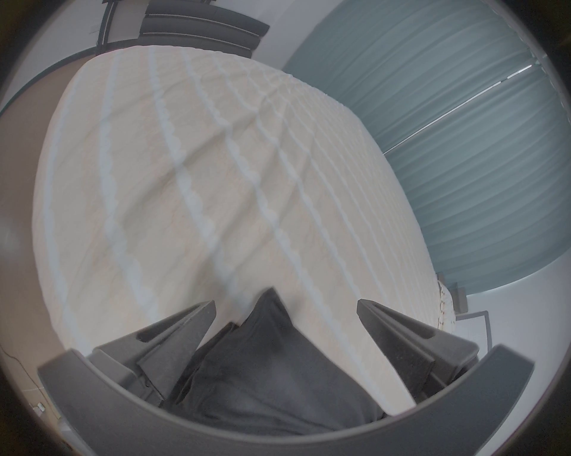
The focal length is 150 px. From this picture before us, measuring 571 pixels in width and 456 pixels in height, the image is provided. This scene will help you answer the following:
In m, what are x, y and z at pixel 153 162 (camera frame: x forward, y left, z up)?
(0.118, 0.133, 0.066)

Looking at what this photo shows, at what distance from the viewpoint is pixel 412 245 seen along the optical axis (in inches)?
22.40

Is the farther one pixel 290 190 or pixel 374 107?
pixel 374 107

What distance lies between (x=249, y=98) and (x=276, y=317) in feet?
1.231

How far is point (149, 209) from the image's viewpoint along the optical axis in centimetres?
10.9

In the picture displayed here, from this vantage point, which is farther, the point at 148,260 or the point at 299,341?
the point at 299,341

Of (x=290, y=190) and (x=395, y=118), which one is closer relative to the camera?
(x=290, y=190)

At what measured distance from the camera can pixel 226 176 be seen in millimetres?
168

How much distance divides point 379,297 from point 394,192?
0.602 meters

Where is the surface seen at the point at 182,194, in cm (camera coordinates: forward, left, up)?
(13.3, 10.1, 3.3)

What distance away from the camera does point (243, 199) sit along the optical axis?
0.559 feet

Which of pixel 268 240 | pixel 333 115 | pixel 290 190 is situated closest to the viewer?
pixel 268 240

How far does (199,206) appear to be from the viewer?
140 millimetres

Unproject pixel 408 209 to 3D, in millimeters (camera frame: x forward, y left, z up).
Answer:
(776, -744, 116)

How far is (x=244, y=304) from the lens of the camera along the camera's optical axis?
0.135 meters

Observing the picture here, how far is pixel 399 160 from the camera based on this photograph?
1.141 meters

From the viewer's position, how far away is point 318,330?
170 millimetres

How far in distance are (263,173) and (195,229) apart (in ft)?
0.372

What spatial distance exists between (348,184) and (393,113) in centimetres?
140.9

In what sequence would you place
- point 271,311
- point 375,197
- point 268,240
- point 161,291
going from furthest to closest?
point 375,197 > point 268,240 > point 271,311 > point 161,291

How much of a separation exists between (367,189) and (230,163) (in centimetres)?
39.0

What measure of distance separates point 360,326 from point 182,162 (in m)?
0.340

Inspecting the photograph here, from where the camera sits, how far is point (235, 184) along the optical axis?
171mm
